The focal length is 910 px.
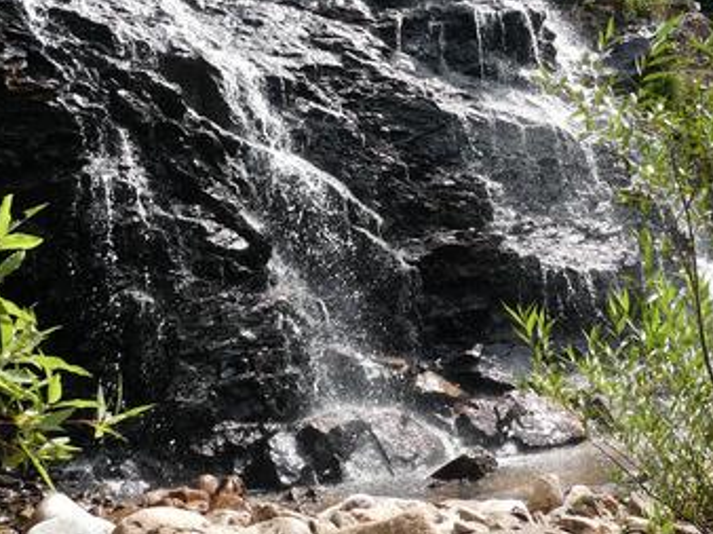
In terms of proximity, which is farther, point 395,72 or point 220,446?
point 395,72

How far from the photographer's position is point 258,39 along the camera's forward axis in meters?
10.8

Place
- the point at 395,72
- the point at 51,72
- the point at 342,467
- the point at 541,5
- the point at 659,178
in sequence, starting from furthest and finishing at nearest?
the point at 541,5 → the point at 395,72 → the point at 51,72 → the point at 342,467 → the point at 659,178

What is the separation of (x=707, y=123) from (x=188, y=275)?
5.91 meters

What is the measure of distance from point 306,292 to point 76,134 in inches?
99.7

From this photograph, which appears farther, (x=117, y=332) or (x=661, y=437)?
(x=117, y=332)

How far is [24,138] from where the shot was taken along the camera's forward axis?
8.12m

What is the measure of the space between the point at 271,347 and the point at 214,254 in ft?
3.39

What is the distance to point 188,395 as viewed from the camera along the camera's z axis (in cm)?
737

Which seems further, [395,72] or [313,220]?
[395,72]

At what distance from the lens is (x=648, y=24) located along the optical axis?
1388cm

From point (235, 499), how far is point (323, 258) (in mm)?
3547

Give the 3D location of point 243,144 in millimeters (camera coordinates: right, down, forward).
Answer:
(-1124, -1229, 9042)

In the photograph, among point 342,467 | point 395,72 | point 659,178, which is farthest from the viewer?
point 395,72

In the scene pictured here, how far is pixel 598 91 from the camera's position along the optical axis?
2.79 metres

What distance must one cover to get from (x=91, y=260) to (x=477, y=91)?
5.90m

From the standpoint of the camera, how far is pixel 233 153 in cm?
892

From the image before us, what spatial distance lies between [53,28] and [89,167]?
192cm

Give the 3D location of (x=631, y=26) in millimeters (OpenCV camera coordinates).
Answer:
(4311, -3766, 13817)

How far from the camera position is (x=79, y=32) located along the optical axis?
29.8 ft

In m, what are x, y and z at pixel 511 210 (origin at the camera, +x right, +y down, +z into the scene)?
(1.76, -0.65, 10.17)

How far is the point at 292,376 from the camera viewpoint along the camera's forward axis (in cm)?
771

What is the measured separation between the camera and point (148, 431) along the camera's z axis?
7099 millimetres
